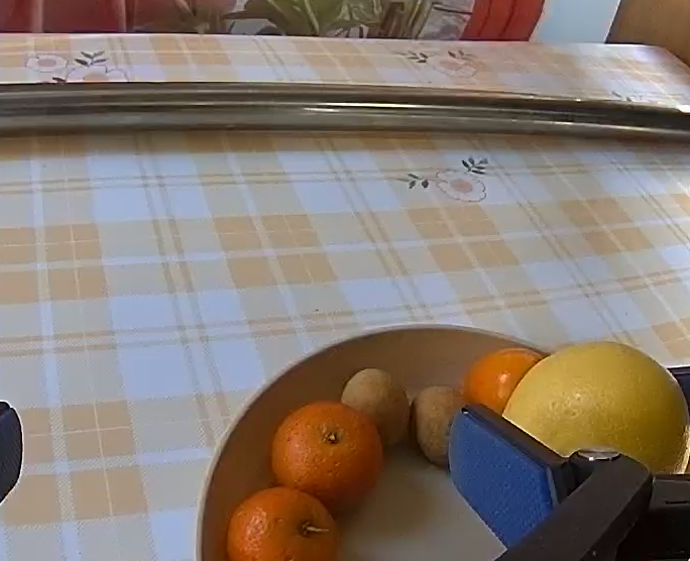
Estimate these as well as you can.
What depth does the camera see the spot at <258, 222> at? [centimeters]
About 37 cm.
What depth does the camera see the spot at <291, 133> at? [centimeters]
About 43 cm.
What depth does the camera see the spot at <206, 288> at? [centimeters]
About 33 cm.
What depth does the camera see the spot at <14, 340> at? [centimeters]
About 28 cm.
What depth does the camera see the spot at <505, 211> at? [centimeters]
About 43 cm.
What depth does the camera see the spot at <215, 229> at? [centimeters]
About 36 cm.
